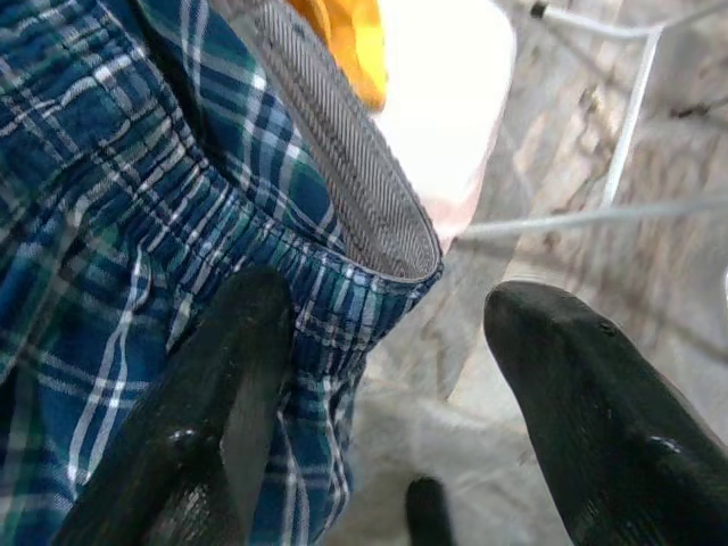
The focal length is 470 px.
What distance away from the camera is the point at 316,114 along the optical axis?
105 millimetres

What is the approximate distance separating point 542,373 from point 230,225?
74 millimetres

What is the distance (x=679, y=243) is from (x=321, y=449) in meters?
0.990

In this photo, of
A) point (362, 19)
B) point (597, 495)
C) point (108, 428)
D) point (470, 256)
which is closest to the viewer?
point (597, 495)

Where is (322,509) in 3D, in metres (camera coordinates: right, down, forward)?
(-0.010, 0.053, 0.103)

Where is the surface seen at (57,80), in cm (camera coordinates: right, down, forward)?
(-5.9, -3.6, 8.7)

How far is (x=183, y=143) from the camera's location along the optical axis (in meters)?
0.103

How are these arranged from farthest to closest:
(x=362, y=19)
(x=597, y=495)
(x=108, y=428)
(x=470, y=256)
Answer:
1. (x=470, y=256)
2. (x=362, y=19)
3. (x=108, y=428)
4. (x=597, y=495)

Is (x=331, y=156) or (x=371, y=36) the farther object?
(x=371, y=36)

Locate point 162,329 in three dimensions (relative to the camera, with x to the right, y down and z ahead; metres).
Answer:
(-0.045, 0.012, 0.101)

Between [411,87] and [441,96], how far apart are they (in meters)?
0.012

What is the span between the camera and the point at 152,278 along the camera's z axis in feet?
0.334

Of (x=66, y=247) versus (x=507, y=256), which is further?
(x=507, y=256)

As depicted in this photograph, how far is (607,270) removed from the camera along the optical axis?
85.4cm

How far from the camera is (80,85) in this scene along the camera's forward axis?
0.088m

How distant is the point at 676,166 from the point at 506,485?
0.705 m

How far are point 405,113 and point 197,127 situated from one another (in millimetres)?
80

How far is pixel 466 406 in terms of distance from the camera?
0.751 meters

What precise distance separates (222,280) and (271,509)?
5.0cm

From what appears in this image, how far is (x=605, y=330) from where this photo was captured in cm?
7.2

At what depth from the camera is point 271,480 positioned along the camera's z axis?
0.320 feet

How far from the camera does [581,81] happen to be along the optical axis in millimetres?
938

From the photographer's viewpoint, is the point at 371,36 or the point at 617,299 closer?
the point at 371,36
